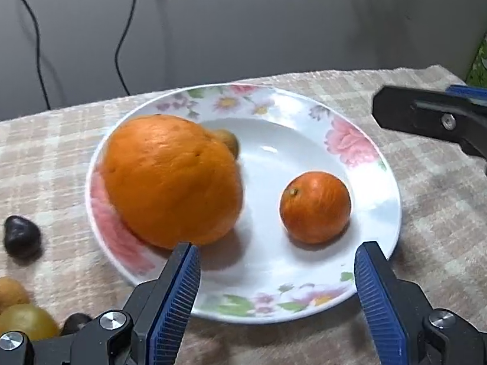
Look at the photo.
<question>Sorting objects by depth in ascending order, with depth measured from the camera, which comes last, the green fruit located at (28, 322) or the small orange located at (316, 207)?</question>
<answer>The small orange</answer>
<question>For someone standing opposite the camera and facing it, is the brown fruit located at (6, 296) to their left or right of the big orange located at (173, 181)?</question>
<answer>Right</answer>
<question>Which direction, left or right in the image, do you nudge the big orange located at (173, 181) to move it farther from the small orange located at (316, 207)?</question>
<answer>Left</answer>
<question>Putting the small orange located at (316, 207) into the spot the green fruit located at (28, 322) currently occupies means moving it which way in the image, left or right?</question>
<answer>Left</answer>
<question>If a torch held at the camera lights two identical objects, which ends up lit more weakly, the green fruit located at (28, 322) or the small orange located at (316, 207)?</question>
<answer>The small orange</answer>
